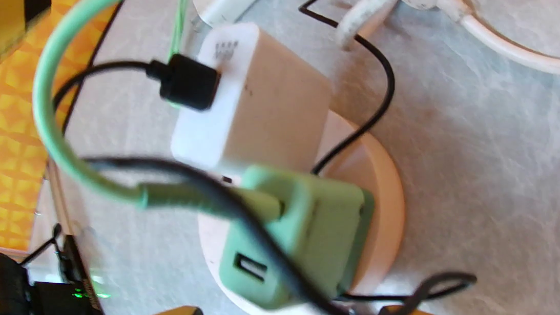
Operator: If the white cube plug near (x=257, y=101) shifted slightly left in the frame, would the horizontal distance between the white cube plug near (x=257, y=101) and the round white socket near (x=386, y=213) shrink?
[1] yes
[2] no
Robot: 2
Operator: Were the round white socket near (x=386, y=213) swapped with the white cube plug near (x=257, y=101), would the round white socket near (x=386, y=213) move toward the left side of the frame?
[1] no
[2] yes
Robot: 2
